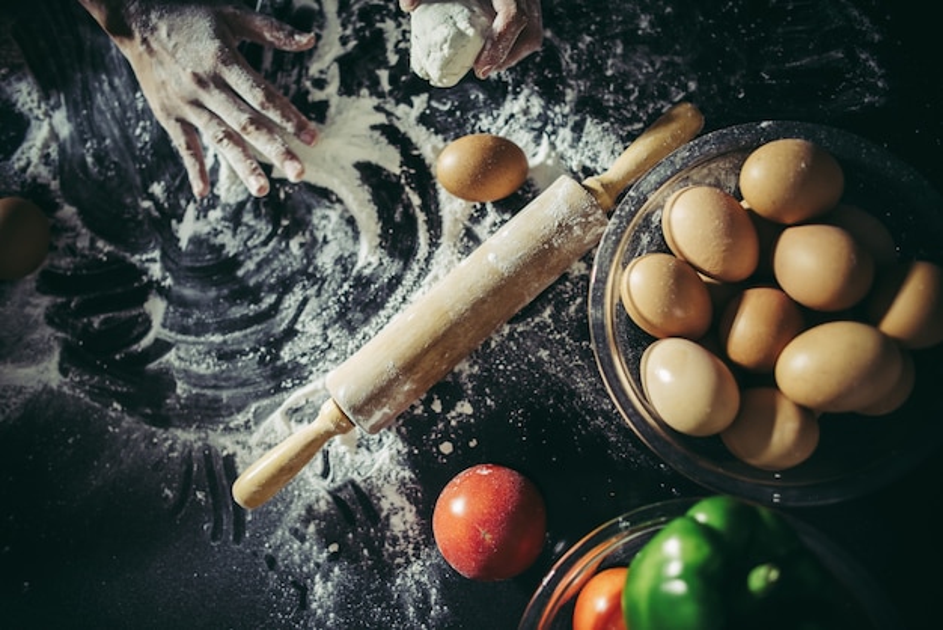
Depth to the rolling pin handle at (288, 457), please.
48.8 centimetres
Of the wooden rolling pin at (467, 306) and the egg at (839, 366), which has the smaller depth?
The egg
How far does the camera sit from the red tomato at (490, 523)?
48.8 centimetres
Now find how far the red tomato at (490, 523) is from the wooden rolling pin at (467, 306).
12.4 centimetres
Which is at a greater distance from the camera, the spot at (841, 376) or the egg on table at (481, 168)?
The egg on table at (481, 168)
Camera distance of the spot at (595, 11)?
54.9 centimetres
